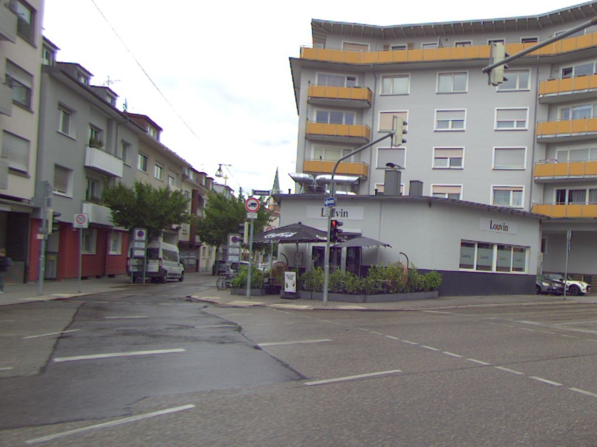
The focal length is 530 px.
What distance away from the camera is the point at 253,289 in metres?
23.9

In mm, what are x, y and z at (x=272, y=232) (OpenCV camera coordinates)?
(-1030, 393, 22622)

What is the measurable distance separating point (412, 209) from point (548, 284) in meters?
11.9

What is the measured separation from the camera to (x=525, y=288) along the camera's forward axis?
26.5 metres

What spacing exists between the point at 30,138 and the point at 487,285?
73.5 feet

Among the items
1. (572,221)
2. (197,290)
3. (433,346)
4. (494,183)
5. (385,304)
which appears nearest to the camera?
(433,346)

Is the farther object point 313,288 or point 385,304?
point 313,288

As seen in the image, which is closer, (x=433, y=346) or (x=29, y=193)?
(x=433, y=346)

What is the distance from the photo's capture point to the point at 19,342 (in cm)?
954

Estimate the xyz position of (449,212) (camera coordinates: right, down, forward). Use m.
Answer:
(6.92, -0.51, 23.46)

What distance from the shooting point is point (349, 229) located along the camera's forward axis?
24.5 metres

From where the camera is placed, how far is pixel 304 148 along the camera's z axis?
42430mm

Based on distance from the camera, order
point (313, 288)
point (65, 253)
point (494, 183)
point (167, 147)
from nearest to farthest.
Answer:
point (313, 288) < point (65, 253) < point (494, 183) < point (167, 147)

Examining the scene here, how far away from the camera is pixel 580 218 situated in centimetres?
3275

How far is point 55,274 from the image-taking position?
101 feet

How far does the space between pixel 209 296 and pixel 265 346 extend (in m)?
13.0

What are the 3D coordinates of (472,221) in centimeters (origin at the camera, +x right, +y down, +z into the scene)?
(833, -10, 2428)

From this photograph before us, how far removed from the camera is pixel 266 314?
14899mm

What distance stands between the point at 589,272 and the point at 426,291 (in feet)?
71.0

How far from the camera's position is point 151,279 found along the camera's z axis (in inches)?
1340

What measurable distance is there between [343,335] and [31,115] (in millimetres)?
21556

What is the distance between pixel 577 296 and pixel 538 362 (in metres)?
22.5

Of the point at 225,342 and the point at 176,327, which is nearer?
the point at 176,327
